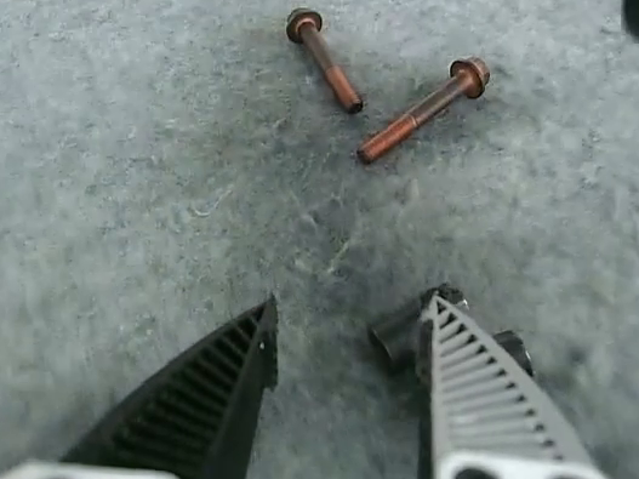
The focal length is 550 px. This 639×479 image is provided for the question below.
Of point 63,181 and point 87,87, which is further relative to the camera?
point 87,87

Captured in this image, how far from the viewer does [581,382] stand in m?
0.185

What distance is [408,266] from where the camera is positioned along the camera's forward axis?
21.6 cm

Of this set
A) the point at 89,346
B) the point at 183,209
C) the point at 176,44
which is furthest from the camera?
the point at 176,44

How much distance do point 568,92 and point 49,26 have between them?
0.301 meters

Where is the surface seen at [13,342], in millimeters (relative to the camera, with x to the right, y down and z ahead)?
(-119, 40, 212)

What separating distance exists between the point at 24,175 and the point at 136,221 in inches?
2.76

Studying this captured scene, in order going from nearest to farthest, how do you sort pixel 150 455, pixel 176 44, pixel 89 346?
pixel 150 455
pixel 89 346
pixel 176 44

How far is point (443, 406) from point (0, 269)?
0.209 m

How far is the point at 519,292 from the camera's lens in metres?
0.205

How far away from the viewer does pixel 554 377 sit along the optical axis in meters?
0.187

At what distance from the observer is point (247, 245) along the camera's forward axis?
0.228m

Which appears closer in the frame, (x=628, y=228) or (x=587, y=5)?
(x=628, y=228)

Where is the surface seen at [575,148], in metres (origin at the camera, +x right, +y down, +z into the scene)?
(0.112, -0.040, 0.242)

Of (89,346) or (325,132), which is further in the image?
(325,132)

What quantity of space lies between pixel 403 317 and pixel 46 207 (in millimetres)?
170

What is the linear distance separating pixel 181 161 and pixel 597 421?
0.650ft

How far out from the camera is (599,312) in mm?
199

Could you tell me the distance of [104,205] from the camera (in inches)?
9.75

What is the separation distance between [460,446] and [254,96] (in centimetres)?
22.9

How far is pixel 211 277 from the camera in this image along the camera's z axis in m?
0.220

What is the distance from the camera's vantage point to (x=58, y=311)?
0.218 meters

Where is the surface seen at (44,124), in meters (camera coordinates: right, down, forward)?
(-0.144, -0.060, 0.283)
